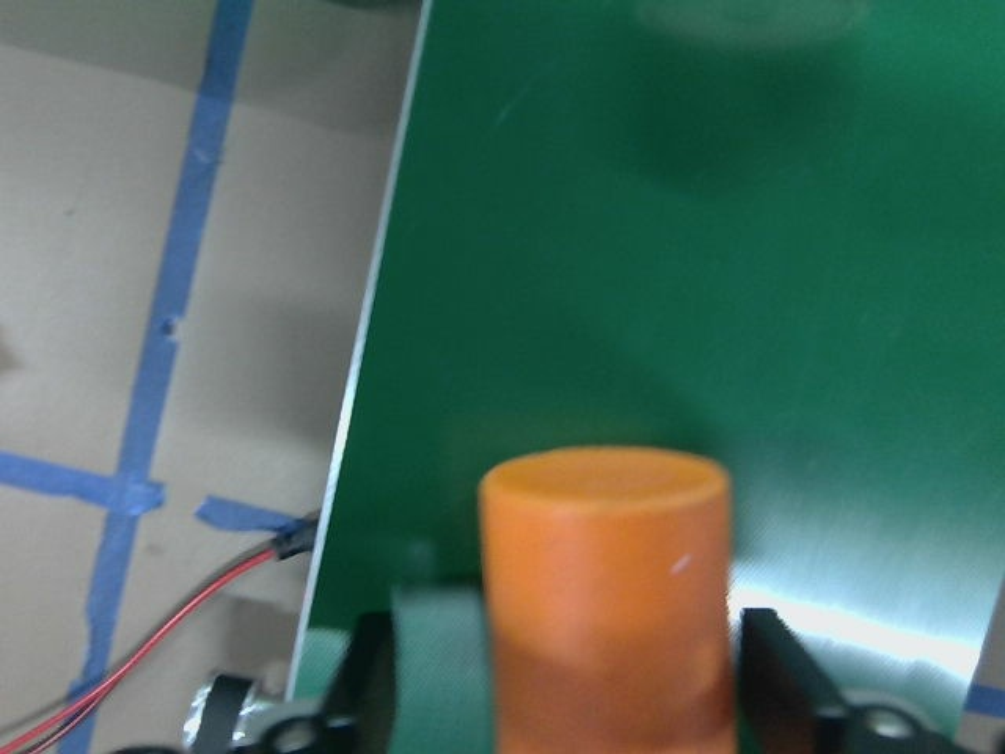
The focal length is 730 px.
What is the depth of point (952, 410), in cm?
15.7
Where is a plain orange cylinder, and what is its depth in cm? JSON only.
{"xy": [605, 541], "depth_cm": 12.1}
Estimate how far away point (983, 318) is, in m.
0.155
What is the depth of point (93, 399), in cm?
21.8
